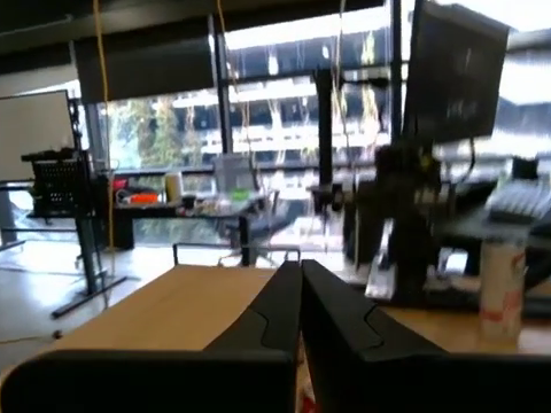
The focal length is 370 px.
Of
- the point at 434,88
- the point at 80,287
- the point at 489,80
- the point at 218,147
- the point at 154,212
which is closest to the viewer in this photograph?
the point at 434,88

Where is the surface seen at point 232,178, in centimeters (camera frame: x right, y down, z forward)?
(-37.6, -24.2, 320.7)

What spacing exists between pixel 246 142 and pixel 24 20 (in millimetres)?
2454

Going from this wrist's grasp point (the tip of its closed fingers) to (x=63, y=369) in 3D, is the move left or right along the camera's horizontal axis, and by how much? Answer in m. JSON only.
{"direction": "left", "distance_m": 0.026}

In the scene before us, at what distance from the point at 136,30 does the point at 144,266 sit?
2.128 metres

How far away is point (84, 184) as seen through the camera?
2233 mm

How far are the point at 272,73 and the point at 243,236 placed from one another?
1.605 metres

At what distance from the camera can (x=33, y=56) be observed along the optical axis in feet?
11.628

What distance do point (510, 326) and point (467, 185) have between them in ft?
2.304

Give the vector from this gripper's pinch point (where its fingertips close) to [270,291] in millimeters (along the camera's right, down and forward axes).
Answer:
(-7, -1, -28)

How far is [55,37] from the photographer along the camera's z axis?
3.412 meters

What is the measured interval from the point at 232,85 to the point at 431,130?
8.189 ft

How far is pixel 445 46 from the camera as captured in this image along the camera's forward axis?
1.042m

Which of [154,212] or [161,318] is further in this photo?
[154,212]

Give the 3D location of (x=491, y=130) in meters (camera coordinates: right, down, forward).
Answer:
(0.754, -0.267, 1.321)

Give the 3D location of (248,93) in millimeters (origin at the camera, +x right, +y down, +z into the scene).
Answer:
(-239, -985, 3242)

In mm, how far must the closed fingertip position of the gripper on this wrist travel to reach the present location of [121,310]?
384

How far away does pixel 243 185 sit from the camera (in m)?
3.214

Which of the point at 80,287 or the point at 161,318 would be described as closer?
the point at 161,318

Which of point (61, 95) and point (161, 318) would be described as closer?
point (161, 318)

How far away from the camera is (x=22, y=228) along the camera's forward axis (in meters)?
3.957

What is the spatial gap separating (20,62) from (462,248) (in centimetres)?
429.8

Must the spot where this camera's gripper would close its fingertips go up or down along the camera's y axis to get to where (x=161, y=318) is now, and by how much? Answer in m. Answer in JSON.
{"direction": "down", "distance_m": 0.104}

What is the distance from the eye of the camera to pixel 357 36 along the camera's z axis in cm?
295.0

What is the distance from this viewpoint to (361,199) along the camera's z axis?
0.567 meters

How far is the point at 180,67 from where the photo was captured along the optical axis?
3266mm

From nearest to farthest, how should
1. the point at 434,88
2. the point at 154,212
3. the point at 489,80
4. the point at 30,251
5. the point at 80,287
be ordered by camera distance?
the point at 434,88, the point at 489,80, the point at 154,212, the point at 80,287, the point at 30,251
